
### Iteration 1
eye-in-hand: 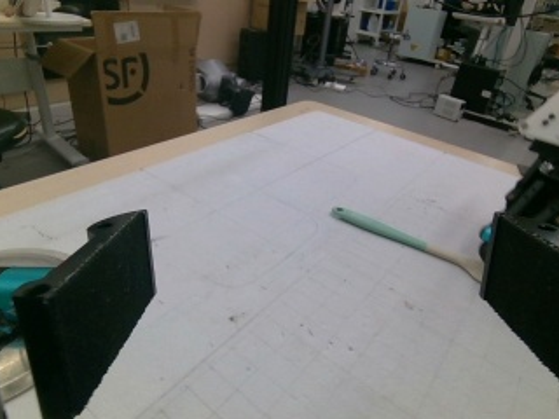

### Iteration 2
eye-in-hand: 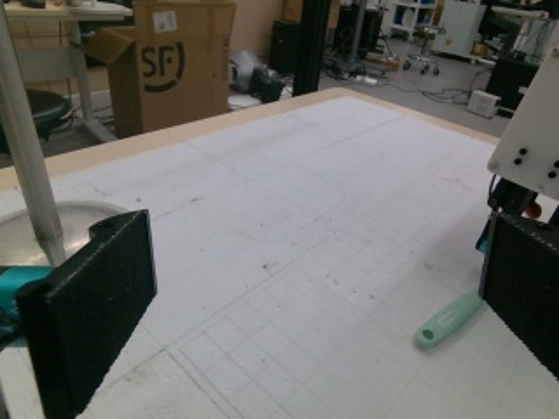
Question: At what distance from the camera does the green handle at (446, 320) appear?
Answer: 0.9 feet.

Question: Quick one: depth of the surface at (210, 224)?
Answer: 1.2 feet.

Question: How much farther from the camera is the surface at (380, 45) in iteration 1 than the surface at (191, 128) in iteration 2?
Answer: 13.1 feet.

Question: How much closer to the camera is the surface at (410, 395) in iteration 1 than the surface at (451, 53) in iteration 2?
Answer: 13.3 feet.

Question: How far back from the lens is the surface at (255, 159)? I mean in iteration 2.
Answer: 1.6 feet.

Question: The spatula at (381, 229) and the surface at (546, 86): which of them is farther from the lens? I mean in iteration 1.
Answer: The surface at (546, 86).

